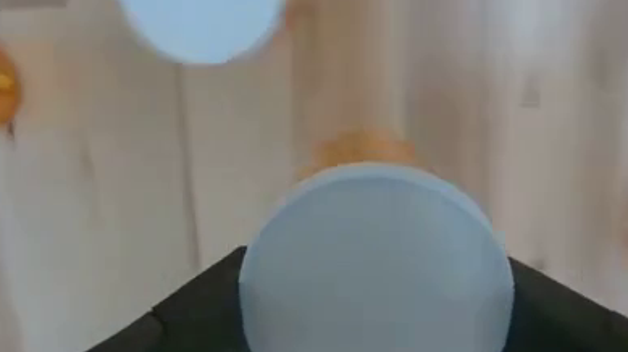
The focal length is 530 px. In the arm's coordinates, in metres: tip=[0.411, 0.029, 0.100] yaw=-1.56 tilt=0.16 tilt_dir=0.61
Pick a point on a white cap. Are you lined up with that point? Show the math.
White cap: at (376, 310)
Spot straight below the gripper: (364, 264)
Offset right in the image ≈ 0.002 m
Offset up in the image ≈ 0.003 m
Image right, in the arm's axes = (cos(yaw), sin(yaw)) = (cos(-1.56), sin(-1.56)) = (0.011, -1.000)
Image up, in the arm's axes = (-sin(yaw), cos(yaw)) = (1.000, 0.011)
Move = offset right × image right + offset up × image up = 0.002 × (0.011, -1.000) + 0.003 × (1.000, 0.011) = (0.003, -0.002) m
Target = tip + move = (0.411, 0.029) + (0.003, -0.002) = (0.414, 0.027) m
Distance to move = √(0.003² + (-0.002)²) = 0.004 m
Lined up (within 0.02 m)? 0.004 < 0.02, so yes
